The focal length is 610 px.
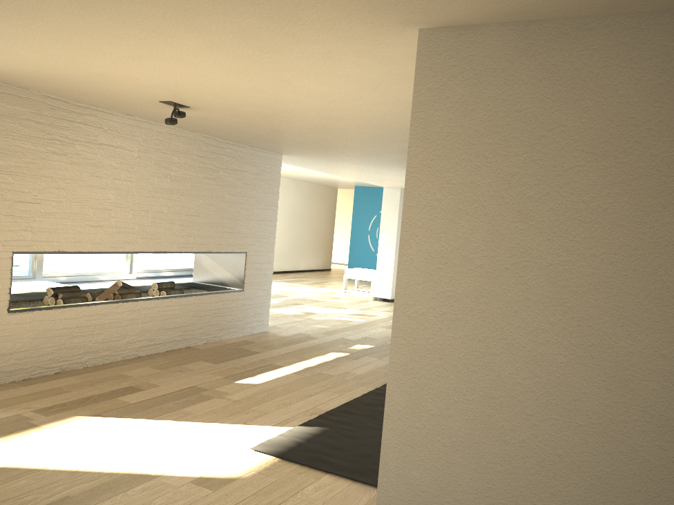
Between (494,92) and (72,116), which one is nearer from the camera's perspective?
(494,92)

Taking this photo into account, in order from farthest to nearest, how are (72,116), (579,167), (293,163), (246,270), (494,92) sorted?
(293,163), (246,270), (72,116), (494,92), (579,167)

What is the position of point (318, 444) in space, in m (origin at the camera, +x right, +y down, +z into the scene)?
(-0.11, 1.07, 3.41)

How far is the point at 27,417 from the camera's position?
11.4 feet

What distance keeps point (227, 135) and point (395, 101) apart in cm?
246

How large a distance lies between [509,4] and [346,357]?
434 cm

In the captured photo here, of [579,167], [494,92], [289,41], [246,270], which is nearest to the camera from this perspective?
[579,167]

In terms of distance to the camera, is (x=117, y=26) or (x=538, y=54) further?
(x=117, y=26)

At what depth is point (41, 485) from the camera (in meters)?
2.68

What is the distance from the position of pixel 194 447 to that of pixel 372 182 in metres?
6.87

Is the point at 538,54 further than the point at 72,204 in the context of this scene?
No

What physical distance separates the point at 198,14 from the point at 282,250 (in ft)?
39.4

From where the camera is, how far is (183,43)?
2594 millimetres

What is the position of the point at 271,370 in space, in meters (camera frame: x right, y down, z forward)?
(-0.54, 0.97, 5.04)

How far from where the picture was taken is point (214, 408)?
393cm

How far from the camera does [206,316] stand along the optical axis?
5.84m

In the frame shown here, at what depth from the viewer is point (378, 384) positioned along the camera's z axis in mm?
4885

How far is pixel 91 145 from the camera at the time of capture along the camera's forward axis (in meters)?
4.48

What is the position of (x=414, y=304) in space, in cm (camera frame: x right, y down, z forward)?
(27, 18, 215)

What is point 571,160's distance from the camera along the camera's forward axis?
75.1 inches

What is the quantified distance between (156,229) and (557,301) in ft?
12.9

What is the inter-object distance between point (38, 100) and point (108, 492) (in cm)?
269

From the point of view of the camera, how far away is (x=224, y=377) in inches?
185
